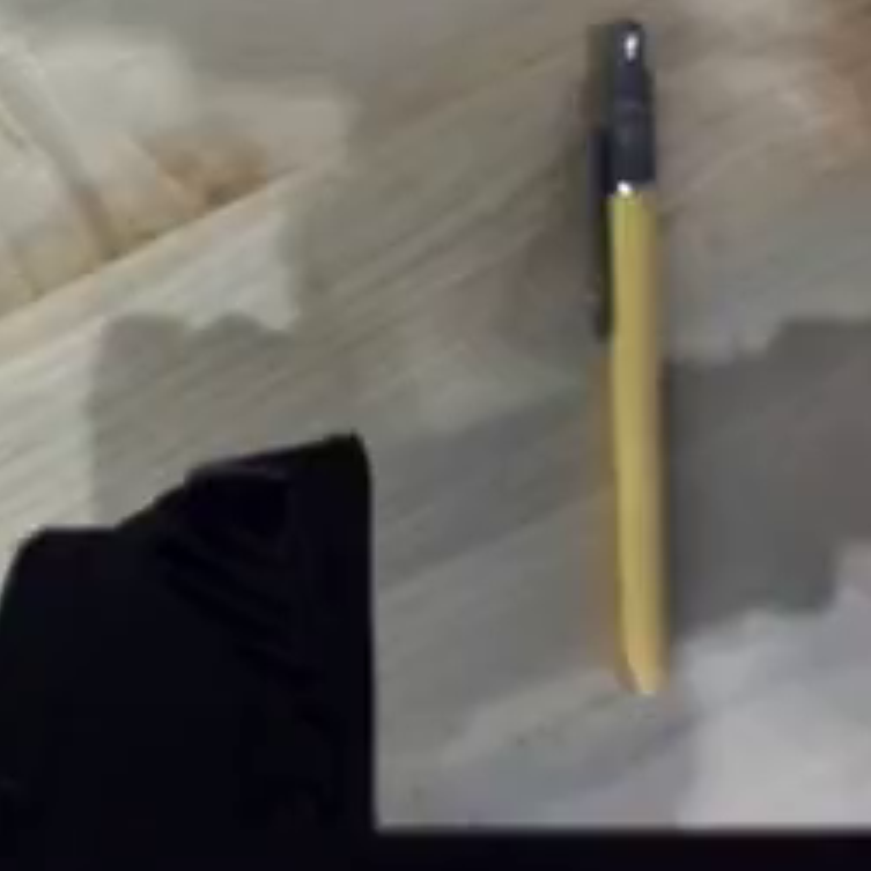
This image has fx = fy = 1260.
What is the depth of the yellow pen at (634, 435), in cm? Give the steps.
True span ≈ 14.5 cm
Opposite edges: (619, 26), (644, 691)
Span in the image = √((644 - 619)² + (691 - 26)²) = 665 px
Distance from the camera = focal length × true span / span in the image = 1260 × 14.5 / 665 = 27.5 cm
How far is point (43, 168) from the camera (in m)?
0.253
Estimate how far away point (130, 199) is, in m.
0.256
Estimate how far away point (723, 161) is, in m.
0.268
